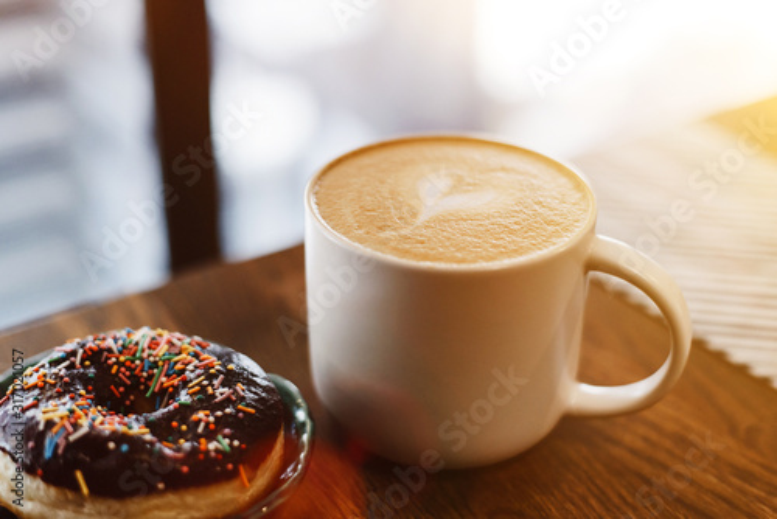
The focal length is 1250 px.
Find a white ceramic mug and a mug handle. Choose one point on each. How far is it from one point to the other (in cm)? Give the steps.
White ceramic mug: at (466, 344), depth ~ 38.4 cm
Mug handle: at (670, 310), depth ~ 39.3 cm
Difference across the image ~ 6.5 cm
Depth difference = 39.3 - 38.4 = 0.9 cm
Straight-line distance = sqrt(difference across the image**2 + depth difference**2) = sqrt(6.5**2 + 0.9**2) = 6.6 cm
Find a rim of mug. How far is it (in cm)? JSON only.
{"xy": [439, 263], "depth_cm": 37.7}
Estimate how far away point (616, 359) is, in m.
0.481
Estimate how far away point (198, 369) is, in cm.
40.1
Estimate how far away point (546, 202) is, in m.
0.416
